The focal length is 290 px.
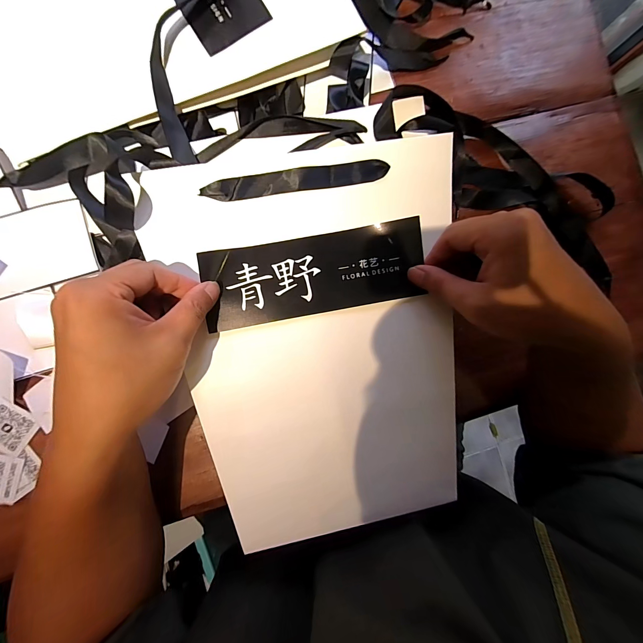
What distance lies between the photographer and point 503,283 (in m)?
0.21

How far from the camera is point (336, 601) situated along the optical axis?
0.23 metres

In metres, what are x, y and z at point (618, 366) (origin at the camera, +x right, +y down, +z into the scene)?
(0.228, 0.035, 0.225)

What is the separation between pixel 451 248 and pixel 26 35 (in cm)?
41.6

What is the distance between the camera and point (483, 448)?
1.17 metres

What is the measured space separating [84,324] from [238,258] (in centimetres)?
12.3

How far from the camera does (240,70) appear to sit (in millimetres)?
274

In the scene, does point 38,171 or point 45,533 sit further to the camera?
point 38,171

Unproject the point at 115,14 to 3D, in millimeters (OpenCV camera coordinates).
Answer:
(-186, -277, 264)

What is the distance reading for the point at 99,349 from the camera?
0.18 m

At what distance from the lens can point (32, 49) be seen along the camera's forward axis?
26.1 cm

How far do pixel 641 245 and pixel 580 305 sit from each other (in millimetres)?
264

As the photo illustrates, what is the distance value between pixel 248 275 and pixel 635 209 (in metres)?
0.46

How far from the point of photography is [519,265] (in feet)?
0.65

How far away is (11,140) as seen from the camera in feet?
0.86

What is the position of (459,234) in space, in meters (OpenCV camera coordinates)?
(0.106, -0.067, 0.225)

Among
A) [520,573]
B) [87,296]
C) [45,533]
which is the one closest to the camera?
[87,296]

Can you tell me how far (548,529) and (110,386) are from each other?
0.36 meters

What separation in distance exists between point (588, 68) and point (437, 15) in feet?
0.65

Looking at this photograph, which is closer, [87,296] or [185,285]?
[87,296]

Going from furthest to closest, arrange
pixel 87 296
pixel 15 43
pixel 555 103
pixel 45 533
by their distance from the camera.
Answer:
pixel 555 103
pixel 15 43
pixel 45 533
pixel 87 296

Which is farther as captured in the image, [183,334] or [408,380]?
[408,380]

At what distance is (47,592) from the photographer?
21.4cm
